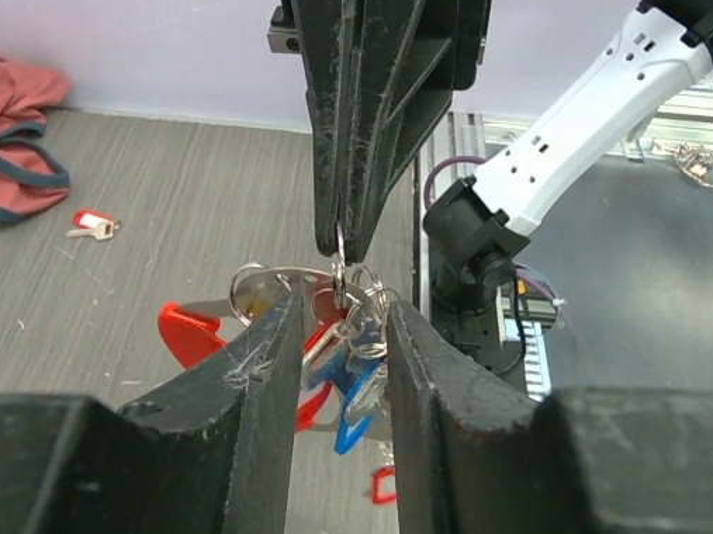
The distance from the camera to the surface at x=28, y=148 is 66.8 cm.
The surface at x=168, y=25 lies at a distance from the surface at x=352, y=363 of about 66.5 cm.
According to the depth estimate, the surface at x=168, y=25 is 69.3 cm from the camera.
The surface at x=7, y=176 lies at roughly 61.2 cm from the camera.
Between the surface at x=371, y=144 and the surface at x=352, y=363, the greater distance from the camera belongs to the surface at x=352, y=363.
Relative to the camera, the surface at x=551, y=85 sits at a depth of 73.6 cm.
